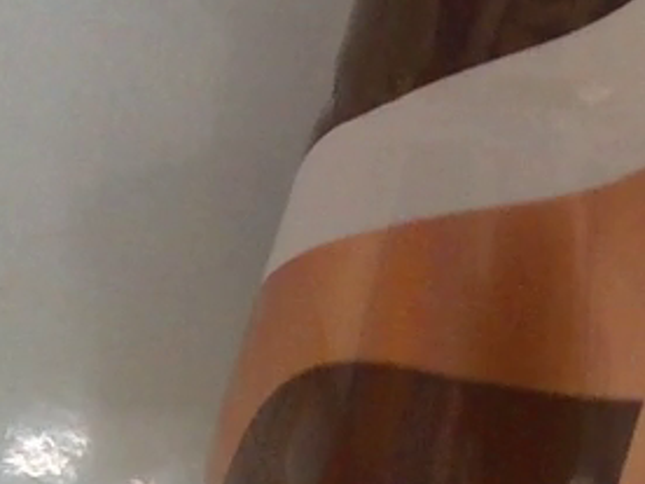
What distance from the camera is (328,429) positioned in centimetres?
6.9

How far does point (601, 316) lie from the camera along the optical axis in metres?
0.065

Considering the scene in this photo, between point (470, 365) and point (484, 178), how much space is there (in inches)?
0.55

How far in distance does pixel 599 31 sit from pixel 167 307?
64 millimetres

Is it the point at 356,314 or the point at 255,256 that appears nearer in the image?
the point at 356,314

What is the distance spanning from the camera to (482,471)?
0.065m

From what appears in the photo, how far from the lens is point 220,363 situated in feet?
0.377

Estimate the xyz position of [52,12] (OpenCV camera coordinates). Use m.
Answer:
(-0.029, -0.025, 0.105)

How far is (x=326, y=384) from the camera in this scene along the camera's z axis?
70mm

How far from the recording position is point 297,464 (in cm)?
7.0

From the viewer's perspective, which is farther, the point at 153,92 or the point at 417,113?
the point at 153,92

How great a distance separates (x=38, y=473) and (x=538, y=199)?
0.079 metres

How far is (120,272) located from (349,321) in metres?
0.049

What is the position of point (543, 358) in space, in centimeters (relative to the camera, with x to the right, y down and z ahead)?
(1.6, 0.8, 6.5)

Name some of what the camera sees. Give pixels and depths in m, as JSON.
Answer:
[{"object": "brown coffee bottle", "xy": [529, 260], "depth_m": 0.066}]

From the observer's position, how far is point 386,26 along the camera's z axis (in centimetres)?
7.5

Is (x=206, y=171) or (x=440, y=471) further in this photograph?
(x=206, y=171)

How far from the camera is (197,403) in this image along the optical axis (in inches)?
4.59
